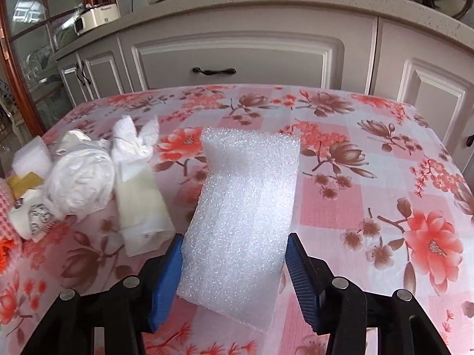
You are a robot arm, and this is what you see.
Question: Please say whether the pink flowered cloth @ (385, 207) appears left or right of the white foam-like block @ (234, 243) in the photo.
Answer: Right.

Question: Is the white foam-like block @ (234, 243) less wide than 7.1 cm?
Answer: Yes.

